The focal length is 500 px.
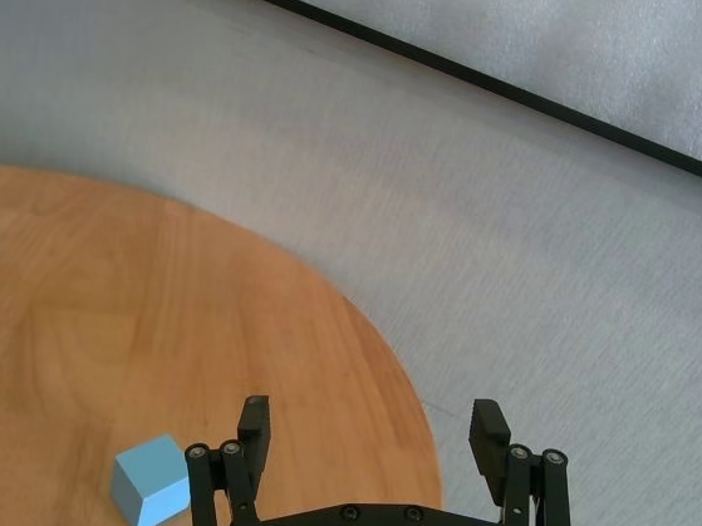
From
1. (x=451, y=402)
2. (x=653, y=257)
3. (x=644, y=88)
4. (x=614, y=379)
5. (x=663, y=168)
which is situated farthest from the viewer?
(x=451, y=402)

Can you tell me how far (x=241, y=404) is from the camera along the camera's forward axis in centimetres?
34.4

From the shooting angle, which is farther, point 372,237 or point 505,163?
point 372,237

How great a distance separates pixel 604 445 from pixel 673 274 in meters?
0.22

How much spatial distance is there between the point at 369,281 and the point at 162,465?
0.36 metres

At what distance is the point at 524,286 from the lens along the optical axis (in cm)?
53.1

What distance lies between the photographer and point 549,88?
0.44 meters

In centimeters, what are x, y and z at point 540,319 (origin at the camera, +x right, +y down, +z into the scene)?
(20.5, 6.1, 53.9)

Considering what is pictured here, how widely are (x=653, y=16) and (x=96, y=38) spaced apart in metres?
0.55

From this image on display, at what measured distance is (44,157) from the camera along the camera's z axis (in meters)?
0.62

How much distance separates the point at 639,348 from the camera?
0.52 m

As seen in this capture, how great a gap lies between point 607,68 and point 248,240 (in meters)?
0.39

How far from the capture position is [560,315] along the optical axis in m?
0.53

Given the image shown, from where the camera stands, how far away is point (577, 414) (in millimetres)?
568

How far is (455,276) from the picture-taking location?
54.6 centimetres

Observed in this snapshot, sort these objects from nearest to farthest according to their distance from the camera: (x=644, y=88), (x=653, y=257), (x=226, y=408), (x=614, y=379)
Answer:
(x=226, y=408) < (x=644, y=88) < (x=653, y=257) < (x=614, y=379)

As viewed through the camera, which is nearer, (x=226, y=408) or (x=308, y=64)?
(x=226, y=408)

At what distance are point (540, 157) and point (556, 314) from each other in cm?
16.8

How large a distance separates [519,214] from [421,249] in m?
0.11

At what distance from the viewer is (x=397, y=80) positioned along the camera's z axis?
48.8 centimetres

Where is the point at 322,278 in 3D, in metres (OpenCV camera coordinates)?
(-0.032, 0.017, 0.547)

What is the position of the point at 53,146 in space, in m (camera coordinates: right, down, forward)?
(-0.376, -0.148, 0.615)

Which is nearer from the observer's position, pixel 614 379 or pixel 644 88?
pixel 644 88
